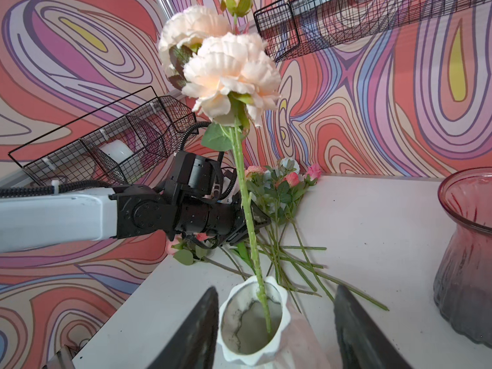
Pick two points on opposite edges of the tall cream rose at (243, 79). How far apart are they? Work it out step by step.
Physical size ≈ 7.1 cm
Endpoints: (185, 78), (280, 80)
Size in pixels = √((280 − 185)² + (80 − 78)²) = 95 px
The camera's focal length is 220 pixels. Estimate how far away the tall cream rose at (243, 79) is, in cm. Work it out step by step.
Distance from the camera = focal length × physical size / size in pixels = 220 × 7.1 / 95 = 16.4 cm
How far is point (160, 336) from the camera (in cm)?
48.2
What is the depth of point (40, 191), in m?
0.262
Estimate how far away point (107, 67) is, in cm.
61.0
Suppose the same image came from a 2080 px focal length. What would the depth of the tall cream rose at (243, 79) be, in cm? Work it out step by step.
Distance from the camera = focal length × physical size / size in pixels = 2080 × 7.1 / 95 = 155.5 cm
